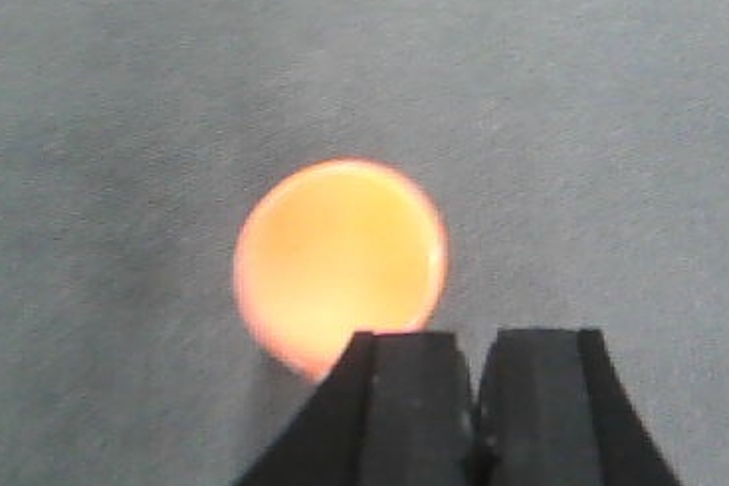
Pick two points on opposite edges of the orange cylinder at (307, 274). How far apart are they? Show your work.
Real size ≈ 4.8 cm
Opposite edges: (238, 310), (437, 210)
Size in pixels = sqrt((437 - 238)^2 + (310 - 210)^2) = 223 px
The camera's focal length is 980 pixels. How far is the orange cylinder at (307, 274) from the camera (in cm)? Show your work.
Depth = focal length * real size / size in pixels = 980 * 4.8 / 223 = 21.1 cm
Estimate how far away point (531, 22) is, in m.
0.314
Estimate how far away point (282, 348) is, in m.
0.214
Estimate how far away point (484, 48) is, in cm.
31.0
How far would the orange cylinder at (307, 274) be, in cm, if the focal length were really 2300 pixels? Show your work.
Depth = focal length * real size / size in pixels = 2300 * 4.8 / 223 = 49.5 cm
